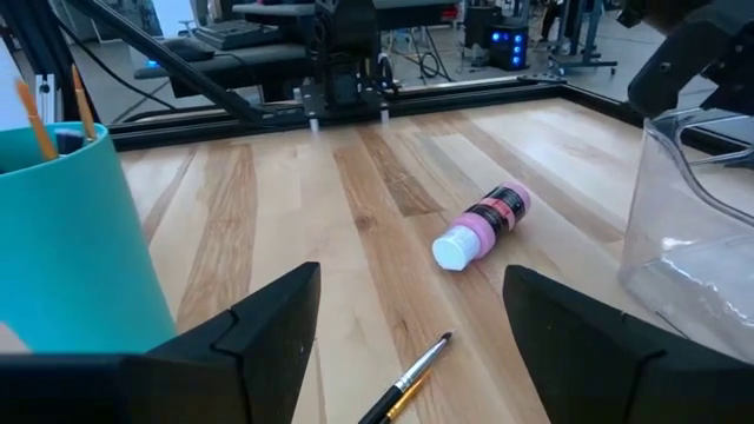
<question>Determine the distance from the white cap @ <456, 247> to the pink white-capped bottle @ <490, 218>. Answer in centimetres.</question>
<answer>It comes to 3.8 cm.</answer>
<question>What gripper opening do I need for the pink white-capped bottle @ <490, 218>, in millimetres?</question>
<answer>29 mm</answer>
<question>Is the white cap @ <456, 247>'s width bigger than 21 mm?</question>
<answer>Yes.</answer>
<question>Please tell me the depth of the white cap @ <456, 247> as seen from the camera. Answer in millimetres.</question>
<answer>About 262 mm.</answer>
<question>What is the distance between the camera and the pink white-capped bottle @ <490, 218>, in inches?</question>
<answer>11.0 in.</answer>
